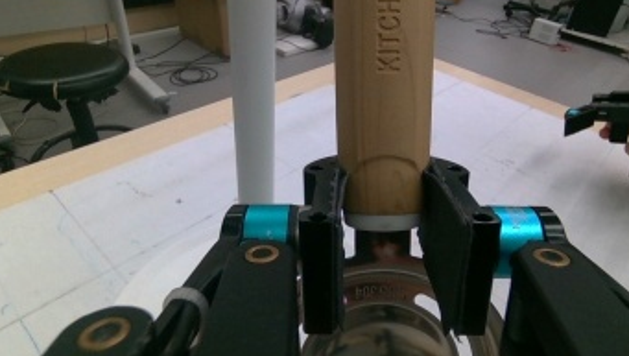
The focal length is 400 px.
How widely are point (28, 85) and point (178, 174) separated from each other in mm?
839

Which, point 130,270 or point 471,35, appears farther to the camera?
point 471,35

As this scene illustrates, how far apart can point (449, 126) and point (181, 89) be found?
169.0 cm

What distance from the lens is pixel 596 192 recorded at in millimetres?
447

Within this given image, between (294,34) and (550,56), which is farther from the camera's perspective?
(550,56)

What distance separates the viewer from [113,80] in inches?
44.16

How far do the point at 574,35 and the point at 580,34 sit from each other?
5.3 centimetres

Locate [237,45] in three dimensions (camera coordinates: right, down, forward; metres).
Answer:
(-0.032, -0.056, 0.170)

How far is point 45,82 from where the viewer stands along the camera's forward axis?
102.5 centimetres

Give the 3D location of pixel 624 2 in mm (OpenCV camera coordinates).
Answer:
(2577, -1459, 3101)

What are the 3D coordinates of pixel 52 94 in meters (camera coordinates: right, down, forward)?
(-0.644, -0.205, 1.027)

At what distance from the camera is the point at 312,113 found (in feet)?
1.832

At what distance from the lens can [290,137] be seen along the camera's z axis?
50.4cm

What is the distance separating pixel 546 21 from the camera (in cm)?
306.0

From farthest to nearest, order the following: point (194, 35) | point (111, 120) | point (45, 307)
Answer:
point (194, 35), point (111, 120), point (45, 307)

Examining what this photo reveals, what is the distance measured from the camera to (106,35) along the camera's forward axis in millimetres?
2147

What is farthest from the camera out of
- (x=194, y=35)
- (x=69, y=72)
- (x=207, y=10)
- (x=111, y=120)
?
(x=194, y=35)

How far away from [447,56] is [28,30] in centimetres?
234.2

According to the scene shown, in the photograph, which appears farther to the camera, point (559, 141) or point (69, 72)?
point (69, 72)

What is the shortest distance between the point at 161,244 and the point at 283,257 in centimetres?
31.4

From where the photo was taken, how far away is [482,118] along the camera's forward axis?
22.78 inches

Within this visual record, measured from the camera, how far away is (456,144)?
516 mm

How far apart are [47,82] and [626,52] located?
387.1 centimetres
